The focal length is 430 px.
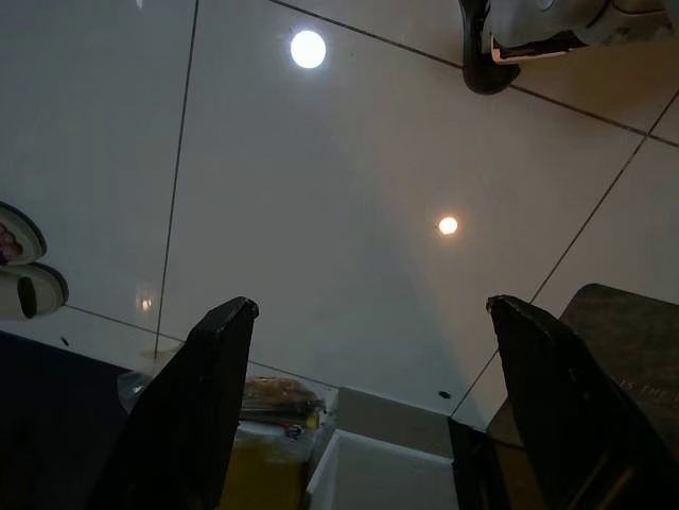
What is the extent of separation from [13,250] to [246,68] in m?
0.530

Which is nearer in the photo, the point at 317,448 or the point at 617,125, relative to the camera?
the point at 617,125

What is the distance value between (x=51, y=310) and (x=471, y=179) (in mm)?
784

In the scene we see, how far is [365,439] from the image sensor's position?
777 mm

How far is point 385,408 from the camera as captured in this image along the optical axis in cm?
84.6

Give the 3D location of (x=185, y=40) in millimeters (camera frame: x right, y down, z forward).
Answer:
(-209, -273, 557)

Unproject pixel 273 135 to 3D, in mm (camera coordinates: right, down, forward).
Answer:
(-102, -163, 610)

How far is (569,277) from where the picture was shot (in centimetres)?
67.5

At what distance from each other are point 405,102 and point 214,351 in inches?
21.57

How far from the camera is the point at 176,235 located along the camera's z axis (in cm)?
71.2

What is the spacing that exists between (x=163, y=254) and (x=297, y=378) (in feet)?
1.148

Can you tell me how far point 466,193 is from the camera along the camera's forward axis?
62.3 cm

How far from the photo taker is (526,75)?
535 mm

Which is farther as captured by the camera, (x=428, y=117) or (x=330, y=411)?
(x=330, y=411)

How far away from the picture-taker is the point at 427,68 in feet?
1.801

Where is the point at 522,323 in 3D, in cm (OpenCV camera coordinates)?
(3.8, 1.6, 9.3)

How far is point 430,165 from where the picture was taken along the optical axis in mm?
608

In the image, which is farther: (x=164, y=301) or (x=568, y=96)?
(x=164, y=301)

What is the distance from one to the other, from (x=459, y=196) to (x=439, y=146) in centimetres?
8.1

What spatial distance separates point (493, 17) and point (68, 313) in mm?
869

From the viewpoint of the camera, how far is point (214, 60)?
0.566 meters
